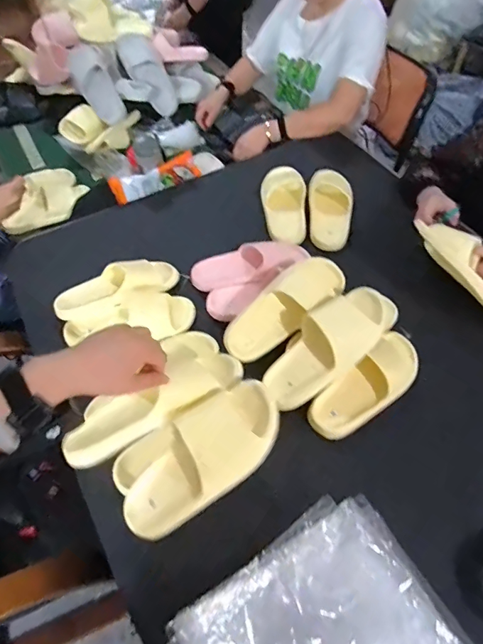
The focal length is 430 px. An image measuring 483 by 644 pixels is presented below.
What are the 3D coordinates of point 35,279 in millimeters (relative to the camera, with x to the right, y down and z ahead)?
(-523, -107, 1090)

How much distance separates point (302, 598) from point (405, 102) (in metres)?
2.460

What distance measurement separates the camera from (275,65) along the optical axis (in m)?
1.425

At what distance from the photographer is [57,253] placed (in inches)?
43.54

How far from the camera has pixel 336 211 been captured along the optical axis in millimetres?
1028

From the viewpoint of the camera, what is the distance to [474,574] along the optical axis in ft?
1.960

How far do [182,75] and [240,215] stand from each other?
2.433ft

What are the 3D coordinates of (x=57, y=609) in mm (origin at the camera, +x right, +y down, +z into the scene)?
(-519, 810, 1209)

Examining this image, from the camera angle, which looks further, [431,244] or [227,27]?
[227,27]

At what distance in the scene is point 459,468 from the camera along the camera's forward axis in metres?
0.714

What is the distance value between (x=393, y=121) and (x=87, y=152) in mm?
1752

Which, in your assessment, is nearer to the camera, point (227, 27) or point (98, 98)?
point (98, 98)

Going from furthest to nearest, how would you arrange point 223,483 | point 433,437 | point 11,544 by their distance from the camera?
point 11,544
point 433,437
point 223,483

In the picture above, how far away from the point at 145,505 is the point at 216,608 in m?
0.161

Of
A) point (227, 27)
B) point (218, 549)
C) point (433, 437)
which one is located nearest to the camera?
point (218, 549)

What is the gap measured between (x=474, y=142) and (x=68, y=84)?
123.9 cm

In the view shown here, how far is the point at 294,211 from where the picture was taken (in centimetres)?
103.1

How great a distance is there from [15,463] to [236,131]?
46.46 inches

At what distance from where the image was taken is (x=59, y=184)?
1284 mm

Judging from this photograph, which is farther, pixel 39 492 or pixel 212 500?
pixel 39 492

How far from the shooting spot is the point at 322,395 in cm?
73.7

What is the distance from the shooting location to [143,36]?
142.0 centimetres

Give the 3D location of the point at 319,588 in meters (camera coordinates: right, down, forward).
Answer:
(0.105, 0.359, 0.577)
